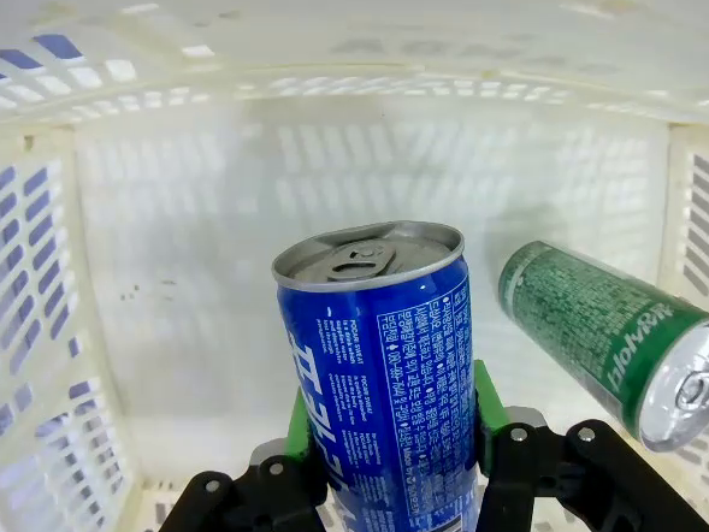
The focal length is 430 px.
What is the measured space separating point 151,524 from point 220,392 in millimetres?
103

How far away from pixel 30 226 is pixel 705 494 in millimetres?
410

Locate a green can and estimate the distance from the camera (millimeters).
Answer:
(613, 337), 134 millimeters

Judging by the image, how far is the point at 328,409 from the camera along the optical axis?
103 mm

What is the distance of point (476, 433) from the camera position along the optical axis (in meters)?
0.116

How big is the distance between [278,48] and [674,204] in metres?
0.258

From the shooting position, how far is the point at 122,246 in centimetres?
21.4

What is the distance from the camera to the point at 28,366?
6.13 inches

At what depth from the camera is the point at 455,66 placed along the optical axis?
0.402ft

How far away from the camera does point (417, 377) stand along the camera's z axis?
0.098 metres

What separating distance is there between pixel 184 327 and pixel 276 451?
141 mm

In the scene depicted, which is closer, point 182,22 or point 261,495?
point 182,22

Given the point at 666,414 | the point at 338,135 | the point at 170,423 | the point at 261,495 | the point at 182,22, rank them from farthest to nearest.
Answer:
the point at 170,423 → the point at 338,135 → the point at 666,414 → the point at 261,495 → the point at 182,22

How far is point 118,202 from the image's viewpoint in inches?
8.17

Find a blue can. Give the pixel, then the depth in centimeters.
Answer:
(384, 421), 9.9 centimeters

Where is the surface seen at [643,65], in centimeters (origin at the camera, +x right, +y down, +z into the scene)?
(7.3, -5.3, 8.6)

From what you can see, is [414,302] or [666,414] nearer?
[414,302]

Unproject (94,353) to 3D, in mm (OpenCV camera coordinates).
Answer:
(-151, 49, 218)

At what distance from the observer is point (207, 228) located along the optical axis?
0.216 metres
